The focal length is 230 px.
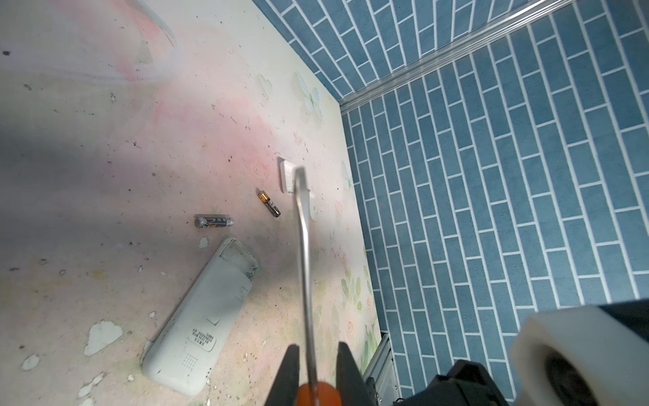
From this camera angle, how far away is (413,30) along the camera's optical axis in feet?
1.856

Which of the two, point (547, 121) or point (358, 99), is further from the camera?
point (358, 99)

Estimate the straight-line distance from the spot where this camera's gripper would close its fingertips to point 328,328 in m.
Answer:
0.356

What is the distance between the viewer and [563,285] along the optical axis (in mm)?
532

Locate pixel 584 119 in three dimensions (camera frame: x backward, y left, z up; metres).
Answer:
(-0.518, -0.612, 0.218)

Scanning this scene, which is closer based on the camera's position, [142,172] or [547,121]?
[142,172]

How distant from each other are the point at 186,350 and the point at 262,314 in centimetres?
10.9

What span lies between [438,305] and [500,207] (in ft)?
0.982

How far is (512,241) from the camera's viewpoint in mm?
579

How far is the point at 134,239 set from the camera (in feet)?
0.612

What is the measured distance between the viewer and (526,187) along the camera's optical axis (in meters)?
0.566

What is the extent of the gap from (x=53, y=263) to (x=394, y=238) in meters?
0.720

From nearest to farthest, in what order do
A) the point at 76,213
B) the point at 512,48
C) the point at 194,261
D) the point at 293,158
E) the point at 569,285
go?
the point at 76,213
the point at 194,261
the point at 293,158
the point at 569,285
the point at 512,48

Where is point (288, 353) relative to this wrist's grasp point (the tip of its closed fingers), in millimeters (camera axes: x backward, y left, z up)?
(14, 9, 8)

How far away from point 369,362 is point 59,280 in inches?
23.07

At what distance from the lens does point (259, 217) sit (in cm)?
32.0

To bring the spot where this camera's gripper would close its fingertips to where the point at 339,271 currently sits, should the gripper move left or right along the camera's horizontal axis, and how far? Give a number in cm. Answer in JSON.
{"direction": "right", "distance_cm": 5.3}

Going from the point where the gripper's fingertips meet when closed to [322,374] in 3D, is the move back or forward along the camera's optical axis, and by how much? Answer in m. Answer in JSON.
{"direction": "back", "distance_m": 0.020}

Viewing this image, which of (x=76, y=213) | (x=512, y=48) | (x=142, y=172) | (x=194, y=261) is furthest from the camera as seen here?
(x=512, y=48)

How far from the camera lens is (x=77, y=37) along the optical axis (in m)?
0.180

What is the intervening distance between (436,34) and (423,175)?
1.115 ft

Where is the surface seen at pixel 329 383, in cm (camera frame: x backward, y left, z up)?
(-7.0, -0.4, -4.7)

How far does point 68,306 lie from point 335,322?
0.388 meters

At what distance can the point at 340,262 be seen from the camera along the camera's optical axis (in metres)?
0.524

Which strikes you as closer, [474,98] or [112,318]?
[112,318]

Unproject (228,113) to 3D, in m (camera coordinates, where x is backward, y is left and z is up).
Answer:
(-0.306, 0.118, 0.136)

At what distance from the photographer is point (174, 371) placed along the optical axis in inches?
7.03
